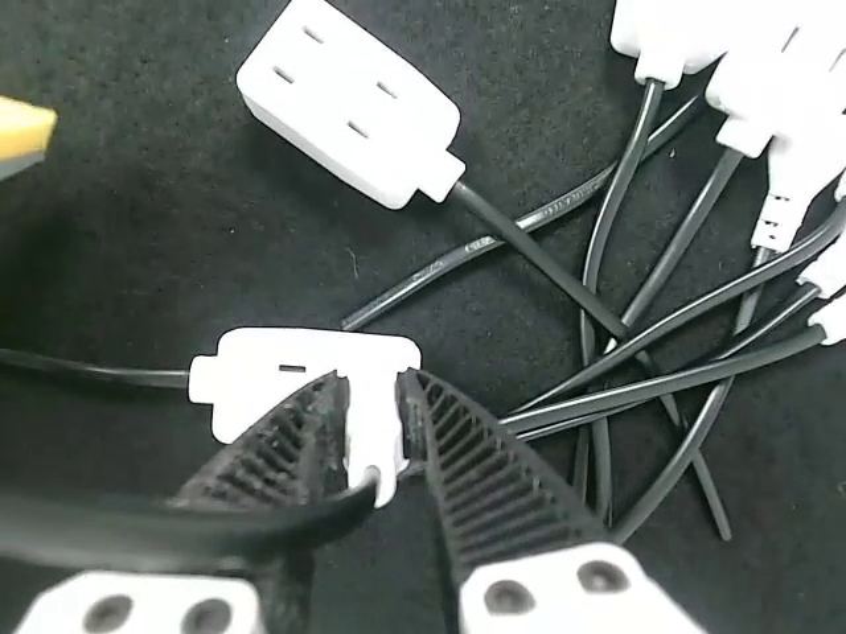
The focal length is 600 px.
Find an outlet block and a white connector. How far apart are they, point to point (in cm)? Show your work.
Outlet block: at (350, 119), depth ≈ 14.5 cm
White connector: at (304, 370), depth ≈ 14.6 cm
Difference in the image plane ≈ 6.2 cm
Depth difference = 14.6 - 14.5 = 0.1 cm
Straight-line distance = √(difference in the image plane² + depth difference²) = √(6.2² + 0.1²) = 6.2 cm
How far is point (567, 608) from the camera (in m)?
0.072
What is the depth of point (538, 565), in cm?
7.8
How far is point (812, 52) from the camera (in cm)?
14.8
